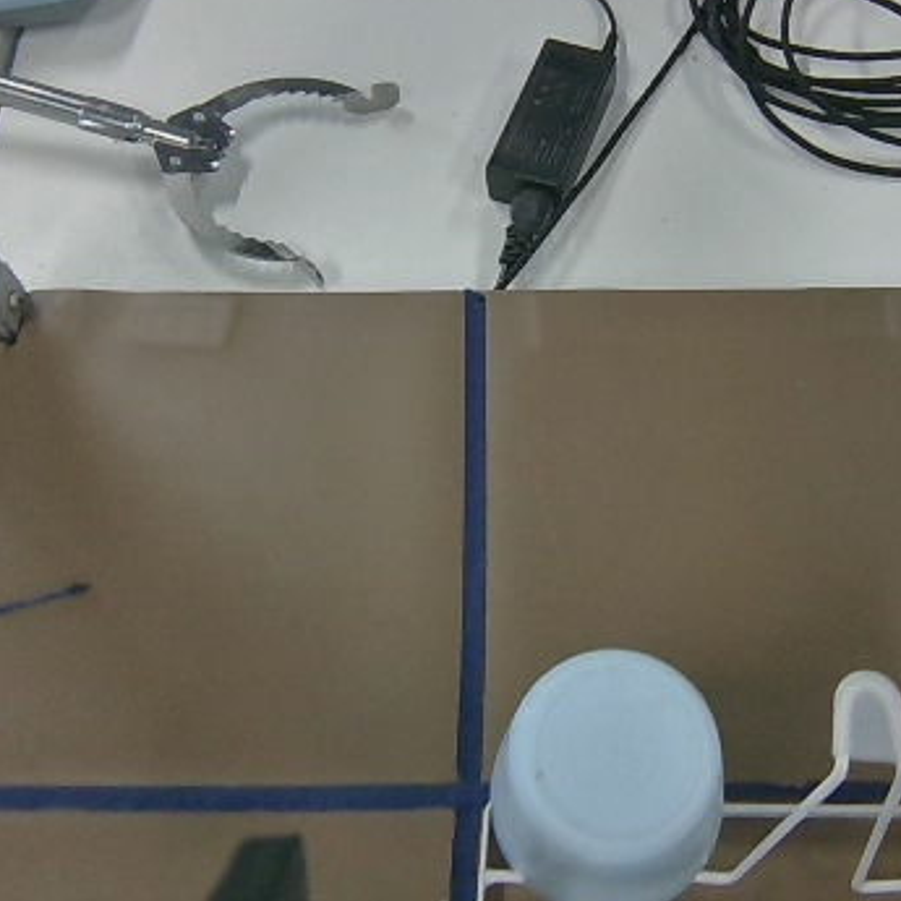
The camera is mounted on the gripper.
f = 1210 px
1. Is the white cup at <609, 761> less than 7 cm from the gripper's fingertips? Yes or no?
no
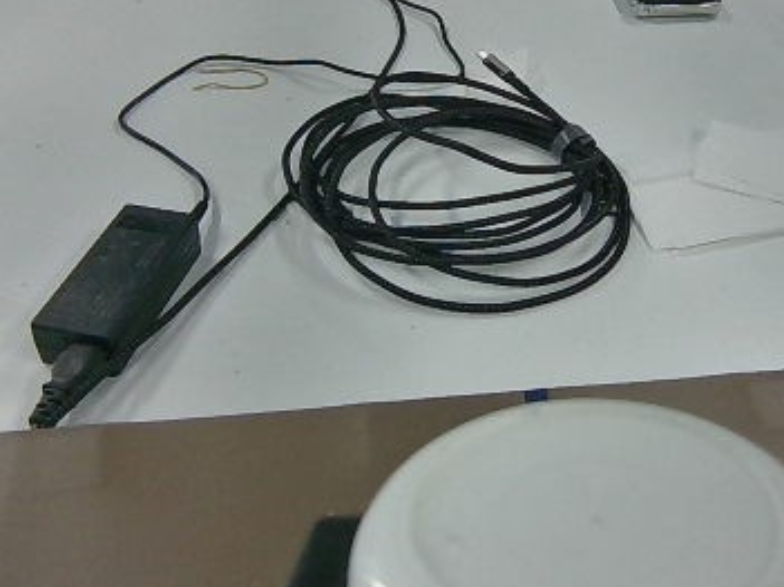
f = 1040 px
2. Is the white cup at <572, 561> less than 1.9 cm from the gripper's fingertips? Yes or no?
no
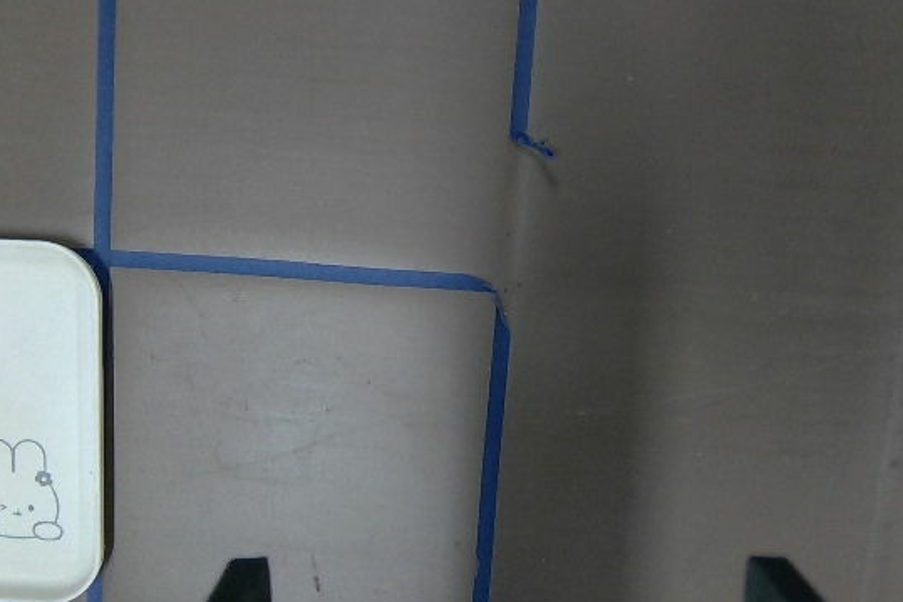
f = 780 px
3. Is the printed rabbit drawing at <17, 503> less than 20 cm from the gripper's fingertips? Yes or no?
no
